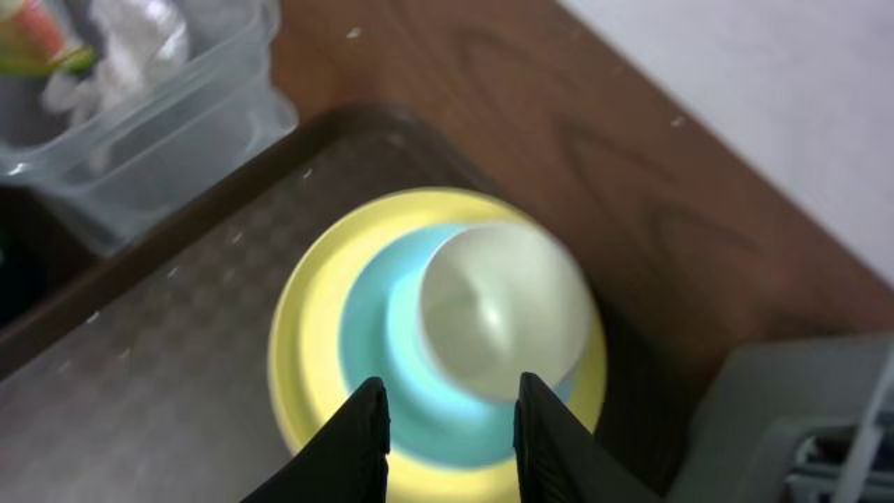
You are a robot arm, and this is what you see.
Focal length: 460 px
Input: The yellow plate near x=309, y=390: nearer than 270 millimeters to the end effector's fingertips? True or false?
Output: true
Input: fingers -> the light blue bowl near x=451, y=426: lateral, vertical, depth? Roughly is fine.
Output: 4 millimeters right / 108 millimeters down / 102 millimeters forward
